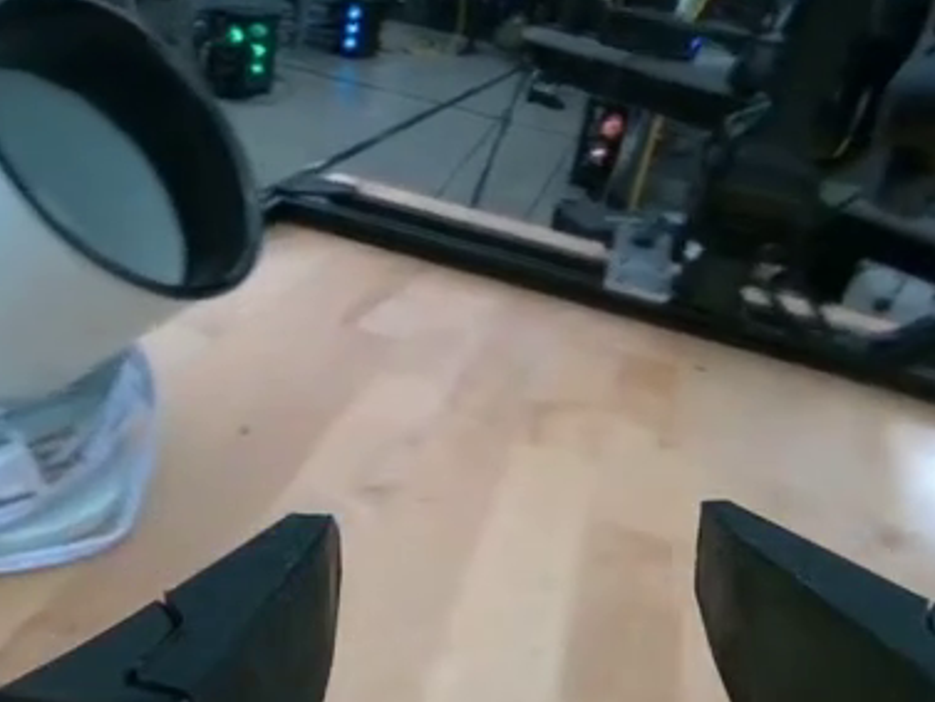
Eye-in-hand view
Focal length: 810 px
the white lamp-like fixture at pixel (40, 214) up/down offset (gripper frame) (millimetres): up by 26
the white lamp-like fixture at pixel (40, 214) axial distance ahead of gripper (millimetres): 121
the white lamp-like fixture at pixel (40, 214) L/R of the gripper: left
